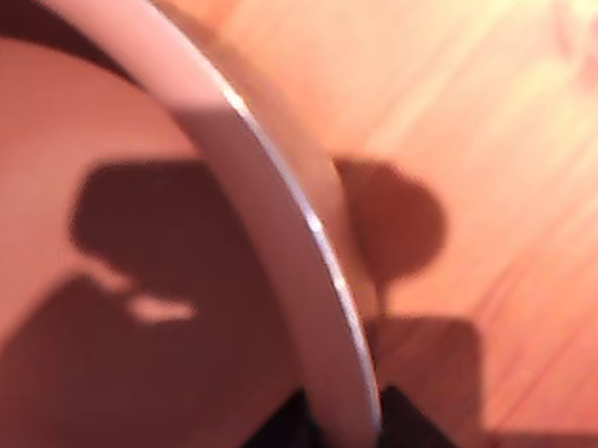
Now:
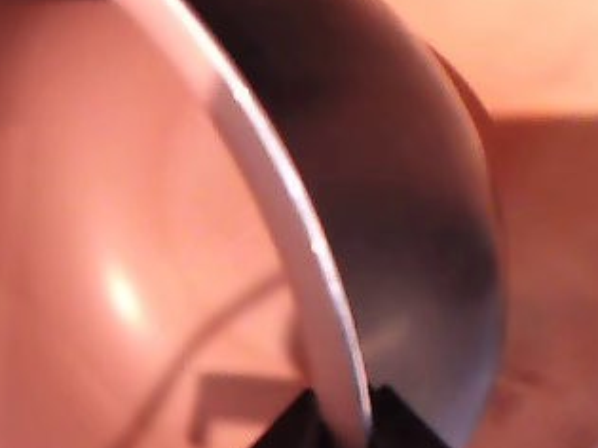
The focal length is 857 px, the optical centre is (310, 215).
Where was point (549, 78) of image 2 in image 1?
out of view
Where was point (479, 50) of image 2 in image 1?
out of view
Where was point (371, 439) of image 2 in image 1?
on the gripper
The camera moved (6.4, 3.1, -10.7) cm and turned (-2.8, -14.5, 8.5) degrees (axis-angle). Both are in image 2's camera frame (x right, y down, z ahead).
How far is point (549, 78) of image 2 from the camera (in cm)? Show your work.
In image 1: out of view, so can't triangulate
Depth ≈ 28.4 cm
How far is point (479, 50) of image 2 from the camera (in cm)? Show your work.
In image 1: out of view, so can't triangulate
Depth ≈ 29.0 cm
